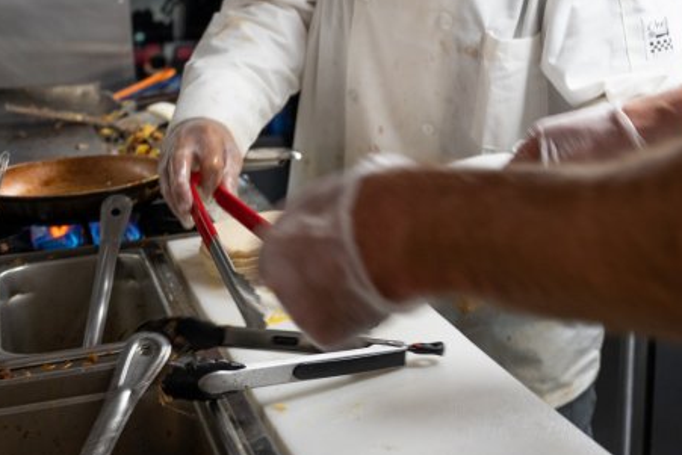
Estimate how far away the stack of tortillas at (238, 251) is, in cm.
166.5
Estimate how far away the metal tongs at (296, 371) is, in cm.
119.1
